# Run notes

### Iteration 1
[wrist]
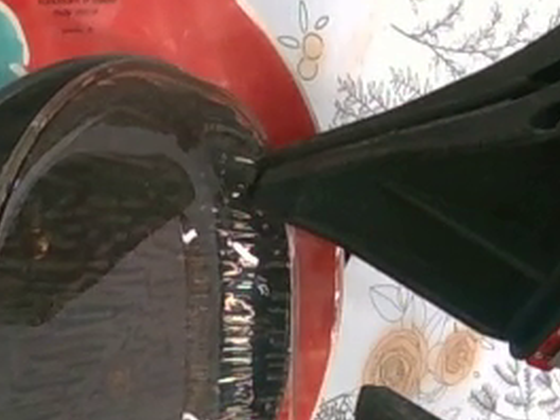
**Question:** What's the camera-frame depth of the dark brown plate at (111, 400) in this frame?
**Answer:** 19.9 cm

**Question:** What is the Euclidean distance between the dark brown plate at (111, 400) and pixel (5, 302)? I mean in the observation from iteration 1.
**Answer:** 4.2 cm

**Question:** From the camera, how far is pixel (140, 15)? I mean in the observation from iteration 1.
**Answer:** 22.7 cm


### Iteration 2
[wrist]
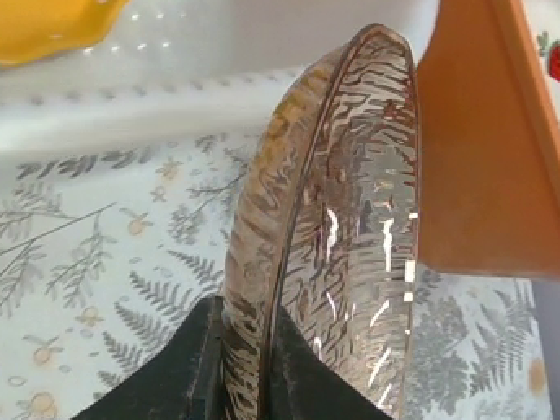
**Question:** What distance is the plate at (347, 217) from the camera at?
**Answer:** 19.3 cm

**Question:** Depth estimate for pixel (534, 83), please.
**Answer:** 35.9 cm

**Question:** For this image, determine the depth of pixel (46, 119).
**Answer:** 17.7 cm


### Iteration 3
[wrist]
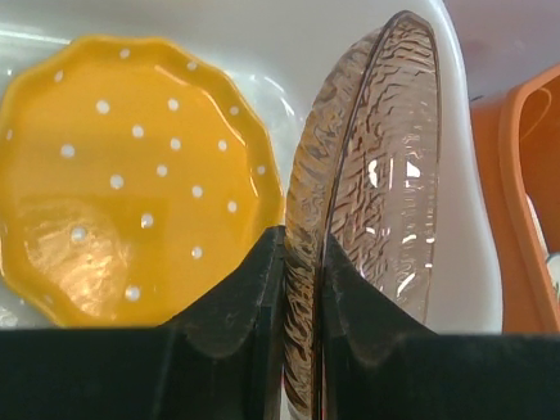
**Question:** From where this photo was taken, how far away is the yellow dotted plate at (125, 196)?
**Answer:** 30.7 cm

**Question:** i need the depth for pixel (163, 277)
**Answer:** 31.7 cm

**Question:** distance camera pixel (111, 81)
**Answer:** 30.8 cm

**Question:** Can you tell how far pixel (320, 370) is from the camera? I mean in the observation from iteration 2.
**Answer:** 9.9 cm

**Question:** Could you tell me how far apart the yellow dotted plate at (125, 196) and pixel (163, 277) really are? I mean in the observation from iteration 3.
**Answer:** 5.4 cm

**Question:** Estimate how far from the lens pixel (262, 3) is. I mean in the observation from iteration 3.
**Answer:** 32.5 cm

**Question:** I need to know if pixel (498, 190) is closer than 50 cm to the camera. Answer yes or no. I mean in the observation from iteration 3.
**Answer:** yes

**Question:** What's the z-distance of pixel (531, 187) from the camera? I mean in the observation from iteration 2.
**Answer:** 39.8 cm

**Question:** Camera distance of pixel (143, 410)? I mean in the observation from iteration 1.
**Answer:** 20.8 cm

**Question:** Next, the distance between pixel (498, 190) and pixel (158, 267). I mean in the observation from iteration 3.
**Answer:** 23.3 cm

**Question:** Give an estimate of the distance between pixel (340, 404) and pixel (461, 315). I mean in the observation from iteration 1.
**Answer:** 12.3 cm

